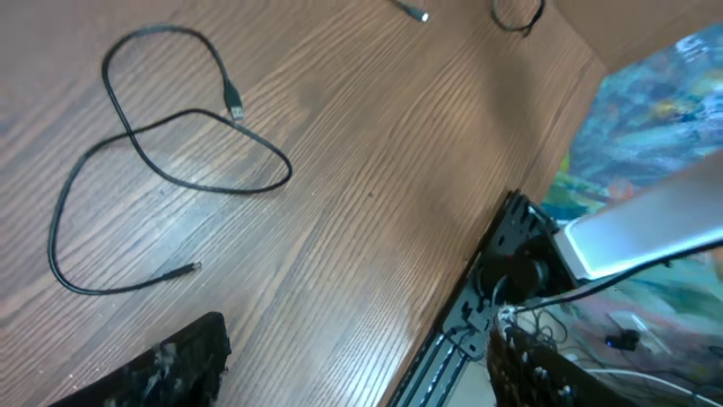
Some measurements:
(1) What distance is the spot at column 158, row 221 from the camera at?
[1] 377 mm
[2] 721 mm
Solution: 1
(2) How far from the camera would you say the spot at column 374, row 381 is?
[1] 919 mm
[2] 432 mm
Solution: 2
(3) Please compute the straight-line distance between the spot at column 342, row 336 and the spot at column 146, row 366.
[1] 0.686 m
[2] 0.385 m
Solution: 2
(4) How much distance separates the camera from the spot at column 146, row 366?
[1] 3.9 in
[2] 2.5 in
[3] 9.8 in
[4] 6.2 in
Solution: 2
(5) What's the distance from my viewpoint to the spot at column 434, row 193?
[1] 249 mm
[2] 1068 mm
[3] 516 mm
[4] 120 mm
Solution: 3
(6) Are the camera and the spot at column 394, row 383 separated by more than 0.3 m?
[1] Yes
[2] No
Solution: 1
